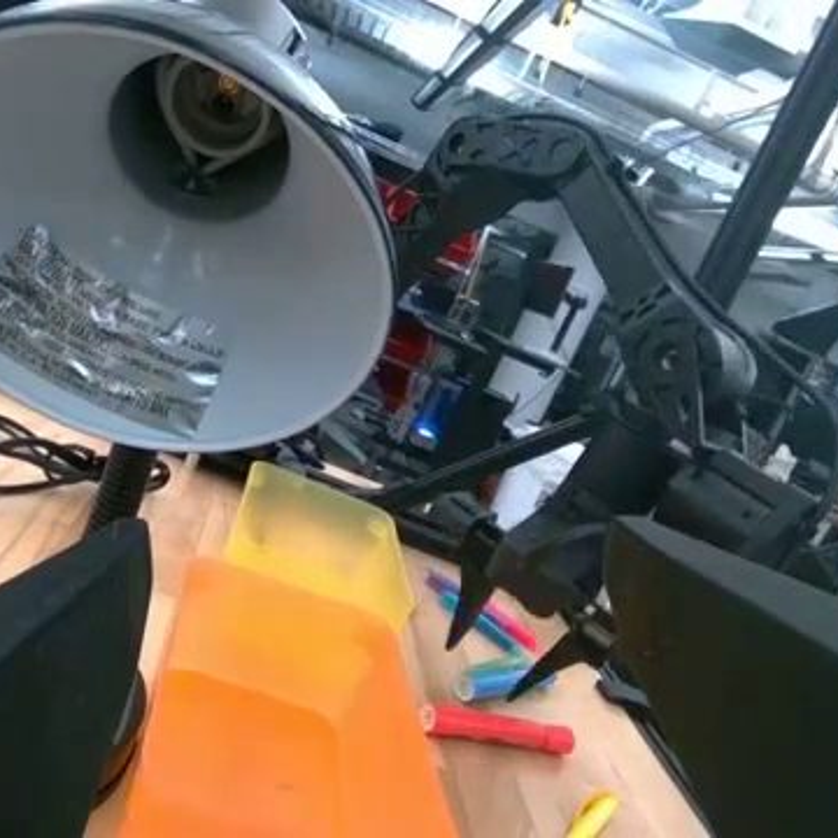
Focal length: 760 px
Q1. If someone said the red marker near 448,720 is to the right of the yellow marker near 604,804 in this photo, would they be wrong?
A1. Yes

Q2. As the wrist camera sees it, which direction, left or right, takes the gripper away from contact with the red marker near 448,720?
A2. Left

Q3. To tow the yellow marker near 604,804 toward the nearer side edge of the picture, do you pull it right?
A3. Yes

